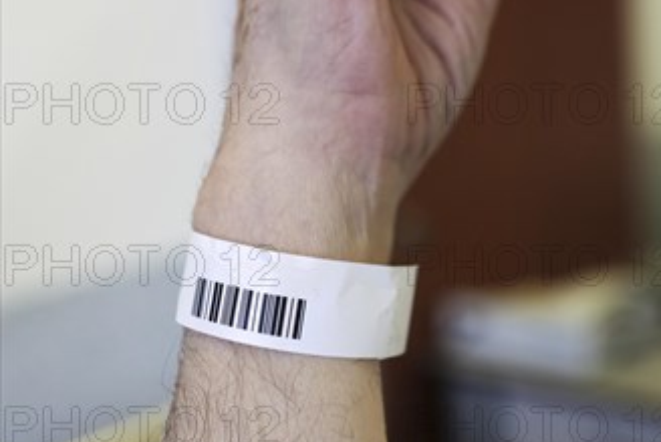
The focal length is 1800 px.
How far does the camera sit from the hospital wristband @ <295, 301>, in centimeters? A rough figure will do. 55 cm.
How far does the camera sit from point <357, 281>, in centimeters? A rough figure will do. 56 cm.
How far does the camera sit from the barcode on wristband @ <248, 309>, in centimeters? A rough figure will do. 54 cm.
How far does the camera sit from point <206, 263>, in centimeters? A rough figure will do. 56 cm.
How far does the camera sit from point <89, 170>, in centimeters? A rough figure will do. 67 cm.
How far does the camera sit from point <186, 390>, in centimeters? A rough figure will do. 55 cm.
